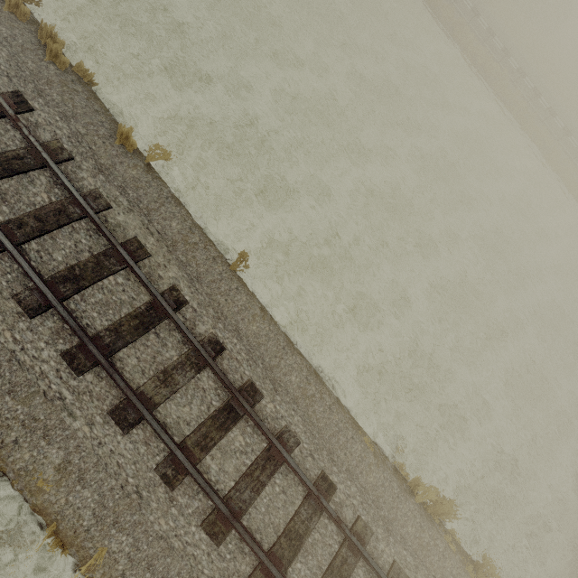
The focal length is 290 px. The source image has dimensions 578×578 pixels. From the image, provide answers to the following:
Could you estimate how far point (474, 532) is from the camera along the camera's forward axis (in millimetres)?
9375

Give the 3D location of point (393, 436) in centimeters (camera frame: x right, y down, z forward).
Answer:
(338, 479, 937)

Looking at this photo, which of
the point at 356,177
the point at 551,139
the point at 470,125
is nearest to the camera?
the point at 356,177

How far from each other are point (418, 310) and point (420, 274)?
174 centimetres

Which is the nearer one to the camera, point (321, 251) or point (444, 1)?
point (321, 251)

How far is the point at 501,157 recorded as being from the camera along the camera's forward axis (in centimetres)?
1973

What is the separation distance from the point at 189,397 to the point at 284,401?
2.24m

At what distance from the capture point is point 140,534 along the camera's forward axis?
208 inches

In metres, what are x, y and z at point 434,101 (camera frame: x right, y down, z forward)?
(9.11, -11.70, 18.05)

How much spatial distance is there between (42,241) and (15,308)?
4.70ft

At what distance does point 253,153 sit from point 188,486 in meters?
10.3

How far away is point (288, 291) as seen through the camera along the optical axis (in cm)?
955

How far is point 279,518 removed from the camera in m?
6.21

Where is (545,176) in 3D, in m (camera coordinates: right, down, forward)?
(19.39, -8.52, 21.89)

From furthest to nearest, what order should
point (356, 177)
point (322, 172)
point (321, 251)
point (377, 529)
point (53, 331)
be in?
point (356, 177)
point (322, 172)
point (321, 251)
point (377, 529)
point (53, 331)

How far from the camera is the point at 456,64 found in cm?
2138

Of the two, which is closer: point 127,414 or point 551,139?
point 127,414

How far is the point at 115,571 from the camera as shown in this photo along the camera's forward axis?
507cm

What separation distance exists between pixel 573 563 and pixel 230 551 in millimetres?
13477

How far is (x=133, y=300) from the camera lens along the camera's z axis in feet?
20.7

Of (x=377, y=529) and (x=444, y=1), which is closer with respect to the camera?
(x=377, y=529)

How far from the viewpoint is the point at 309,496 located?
6551mm

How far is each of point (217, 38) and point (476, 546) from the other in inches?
814
